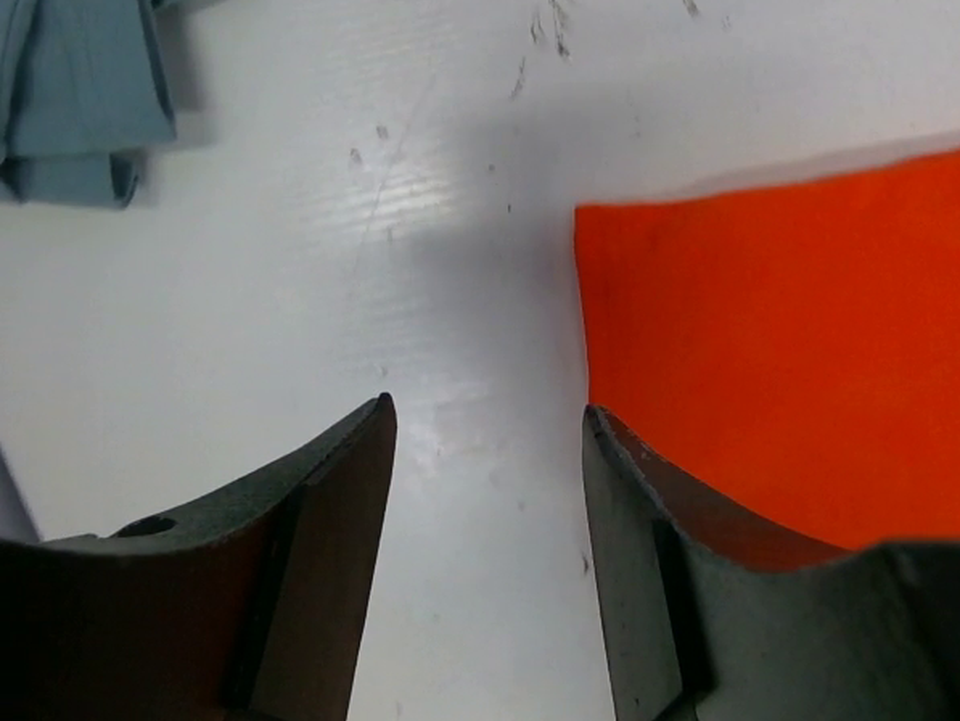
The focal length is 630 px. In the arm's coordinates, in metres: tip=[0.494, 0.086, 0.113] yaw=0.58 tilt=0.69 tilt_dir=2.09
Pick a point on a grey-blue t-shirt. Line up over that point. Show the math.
Grey-blue t-shirt: at (81, 81)
Spot straight below the gripper: (487, 337)
Gap right in the image ≈ -0.121 m
Gap up in the image ≈ 0.085 m
Image right, in the arm's axes = (cos(yaw), sin(yaw)) = (cos(0.58), sin(0.58)) = (0.836, 0.548)
Image up, in the arm's axes = (-sin(yaw), cos(yaw)) = (-0.548, 0.836)
Move = gap right · image right + gap up · image up = -0.121 · (0.836, 0.548) + 0.085 · (-0.548, 0.836) = (-0.148, 0.005) m
New position = tip + move = (0.494, 0.086) + (-0.148, 0.005) = (0.346, 0.091) m
Distance to move = √((-0.148)² + 0.005²) = 0.148 m
Lined up before moving (within 0.02 m)? 0.148 ≥ 0.02, so no
